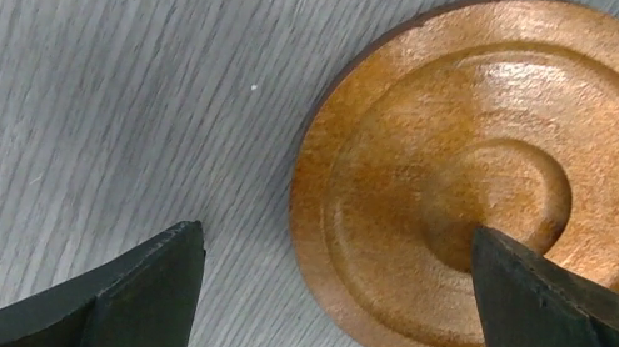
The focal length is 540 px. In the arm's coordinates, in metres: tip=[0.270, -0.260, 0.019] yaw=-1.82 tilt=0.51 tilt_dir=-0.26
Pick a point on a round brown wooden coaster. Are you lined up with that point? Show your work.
Round brown wooden coaster: pixel (512, 119)
Going straight down, the gripper lands at: (335, 236)
Offset right in the image ≈ 0.044 m
Offset up in the image ≈ 0.035 m
Image right, in the arm's axes = (cos(yaw), sin(yaw)) = (cos(-1.82), sin(-1.82)) = (-0.247, -0.969)
Image up, in the arm's axes = (-sin(yaw), cos(yaw)) = (0.969, -0.247)
Move = offset right × image right + offset up × image up = 0.044 × (-0.247, -0.969) + 0.035 × (0.969, -0.247) = (0.023, -0.051) m
Goal = tip + move = (0.270, -0.260) + (0.023, -0.051) = (0.293, -0.311) m
Length of the move = √(0.023² + (-0.051)²) = 0.056 m
Lined up (within 0.02 m)? 0.056 ≥ 0.02, so no
